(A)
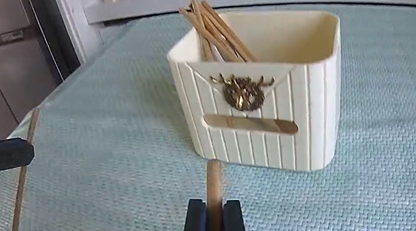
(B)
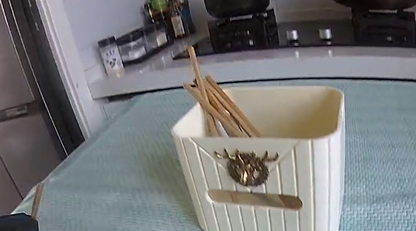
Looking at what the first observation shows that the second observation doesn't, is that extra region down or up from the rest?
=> down
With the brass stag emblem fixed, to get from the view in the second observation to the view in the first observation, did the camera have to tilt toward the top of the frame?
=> no
